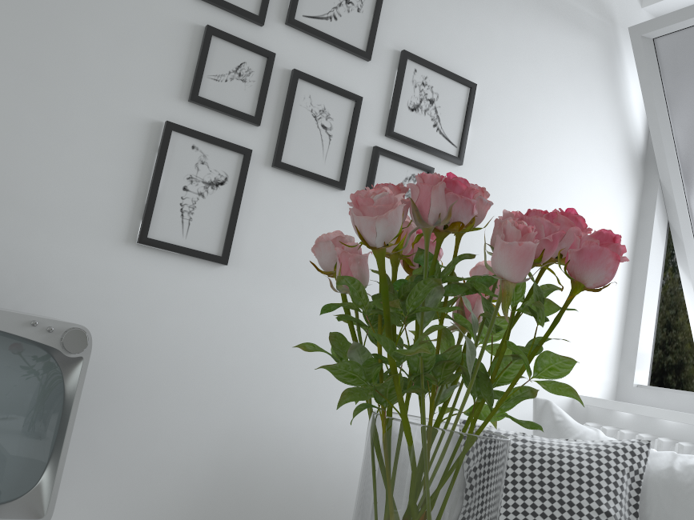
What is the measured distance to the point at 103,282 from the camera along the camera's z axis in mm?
1630

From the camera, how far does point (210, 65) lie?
1772 mm

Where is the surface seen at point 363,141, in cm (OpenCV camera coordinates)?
(5, -34, 203)

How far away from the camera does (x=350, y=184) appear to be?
200 centimetres

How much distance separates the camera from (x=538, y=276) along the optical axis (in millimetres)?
861

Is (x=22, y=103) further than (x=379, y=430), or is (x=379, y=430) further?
(x=22, y=103)

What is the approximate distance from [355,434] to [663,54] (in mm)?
1705

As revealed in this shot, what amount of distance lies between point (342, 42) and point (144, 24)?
0.55m

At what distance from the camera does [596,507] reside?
5.38 feet

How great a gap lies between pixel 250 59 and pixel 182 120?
25 centimetres

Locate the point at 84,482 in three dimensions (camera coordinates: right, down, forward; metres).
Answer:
(-0.60, 0.50, 1.59)

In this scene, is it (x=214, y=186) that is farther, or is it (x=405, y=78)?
(x=405, y=78)

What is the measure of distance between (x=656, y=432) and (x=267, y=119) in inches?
60.7

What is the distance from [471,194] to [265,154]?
1.13 metres

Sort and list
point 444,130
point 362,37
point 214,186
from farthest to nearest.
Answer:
point 444,130
point 362,37
point 214,186

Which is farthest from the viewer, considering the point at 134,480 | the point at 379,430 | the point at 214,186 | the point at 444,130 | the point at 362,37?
the point at 444,130

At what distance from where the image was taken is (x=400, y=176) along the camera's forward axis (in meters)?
2.08

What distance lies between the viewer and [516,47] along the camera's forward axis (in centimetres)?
236

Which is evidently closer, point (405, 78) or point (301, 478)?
point (301, 478)

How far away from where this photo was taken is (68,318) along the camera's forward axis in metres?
1.59

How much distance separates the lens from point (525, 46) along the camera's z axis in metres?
2.38

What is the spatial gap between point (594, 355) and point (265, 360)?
50.2 inches

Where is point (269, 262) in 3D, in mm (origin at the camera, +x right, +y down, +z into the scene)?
(-204, 7, 1858)
